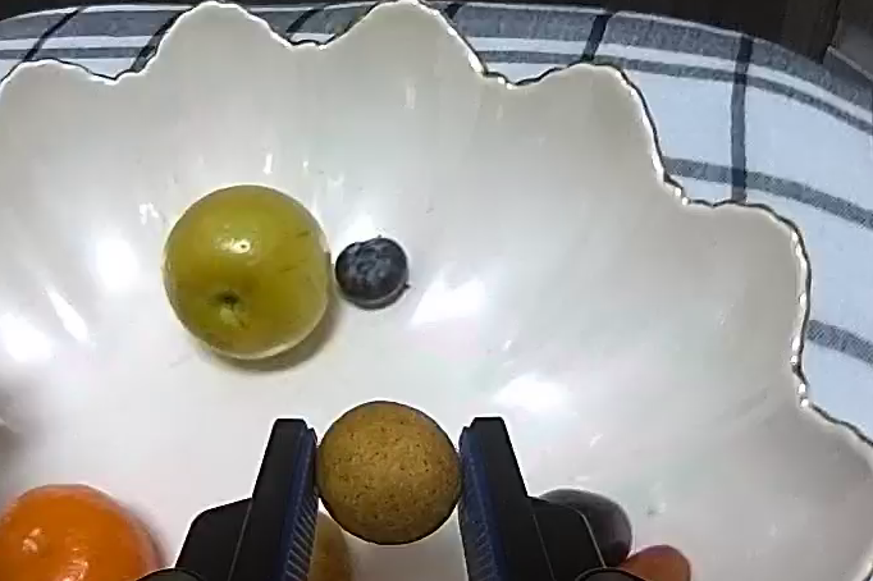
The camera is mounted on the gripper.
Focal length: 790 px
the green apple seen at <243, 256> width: 0.05 m
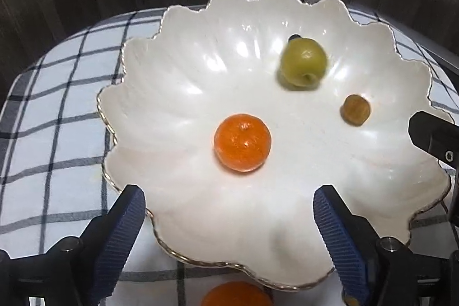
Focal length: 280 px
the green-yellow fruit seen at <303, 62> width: 0.04 m
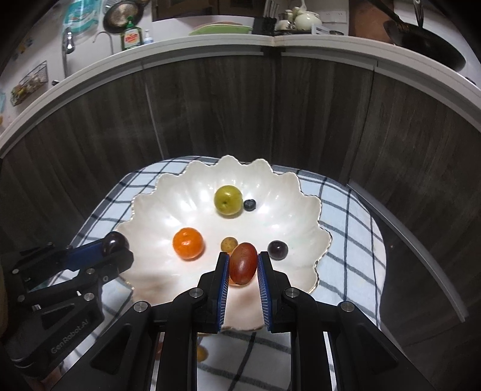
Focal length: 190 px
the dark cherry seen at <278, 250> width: 0.03 m
